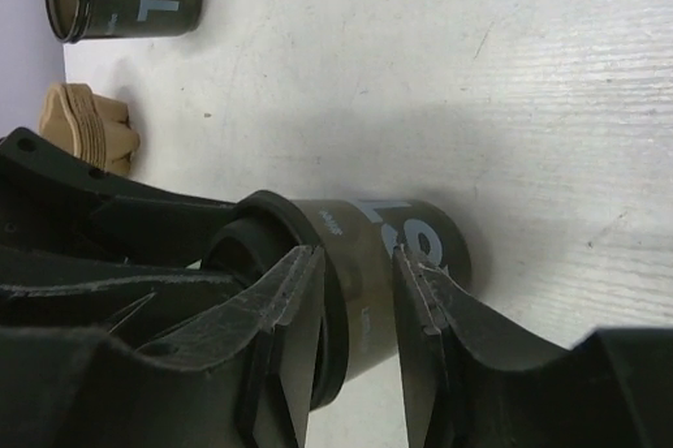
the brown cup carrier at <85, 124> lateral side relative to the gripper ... Left
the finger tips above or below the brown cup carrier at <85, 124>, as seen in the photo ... Below
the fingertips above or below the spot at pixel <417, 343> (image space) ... Above
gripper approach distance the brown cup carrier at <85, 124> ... 26.5 centimeters
